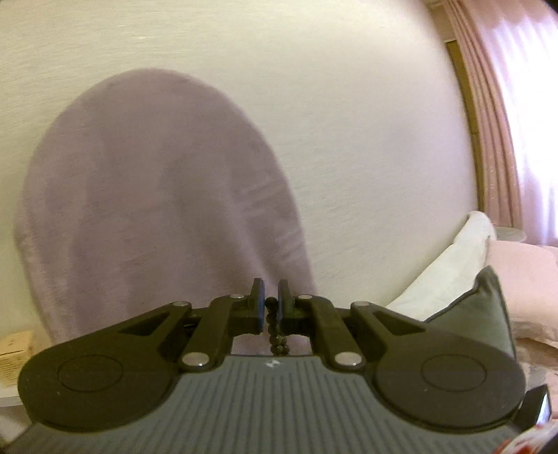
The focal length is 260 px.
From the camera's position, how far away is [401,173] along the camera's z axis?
689 millimetres

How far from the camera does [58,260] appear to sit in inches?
8.57

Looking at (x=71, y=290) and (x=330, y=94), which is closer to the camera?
(x=71, y=290)

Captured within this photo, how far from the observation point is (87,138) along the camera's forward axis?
0.778ft

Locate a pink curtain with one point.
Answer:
(516, 105)

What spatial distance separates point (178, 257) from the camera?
0.310 meters

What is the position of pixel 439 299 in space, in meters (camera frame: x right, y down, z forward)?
(0.484, 0.224, 0.615)

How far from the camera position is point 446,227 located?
37.93 inches

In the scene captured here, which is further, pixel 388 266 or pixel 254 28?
pixel 388 266

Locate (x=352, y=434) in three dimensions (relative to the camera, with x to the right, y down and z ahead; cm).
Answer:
(1.5, 4.0, 3.5)

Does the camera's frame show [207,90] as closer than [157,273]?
No

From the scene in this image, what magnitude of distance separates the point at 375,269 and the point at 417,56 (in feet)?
3.081

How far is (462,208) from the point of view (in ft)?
3.717

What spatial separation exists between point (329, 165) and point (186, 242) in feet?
1.104

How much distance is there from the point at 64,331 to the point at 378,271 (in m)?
0.693

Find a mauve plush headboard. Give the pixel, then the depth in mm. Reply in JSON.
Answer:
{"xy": [157, 196], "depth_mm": 293}

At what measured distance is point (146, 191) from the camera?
0.284 metres

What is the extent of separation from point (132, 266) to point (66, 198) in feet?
0.375

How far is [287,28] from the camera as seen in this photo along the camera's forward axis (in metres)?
0.430
